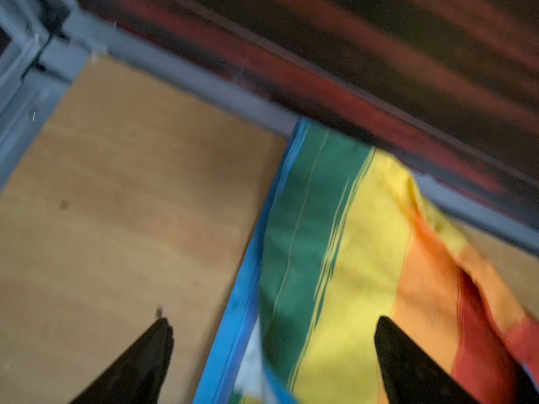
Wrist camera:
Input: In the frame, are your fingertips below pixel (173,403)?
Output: no
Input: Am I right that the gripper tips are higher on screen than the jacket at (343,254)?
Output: no
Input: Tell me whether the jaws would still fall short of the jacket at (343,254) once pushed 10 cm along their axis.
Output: no
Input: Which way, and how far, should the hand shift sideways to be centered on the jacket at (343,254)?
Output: right by 5.9 cm
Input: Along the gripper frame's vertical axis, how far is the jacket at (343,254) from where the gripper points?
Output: down by 2.9 cm
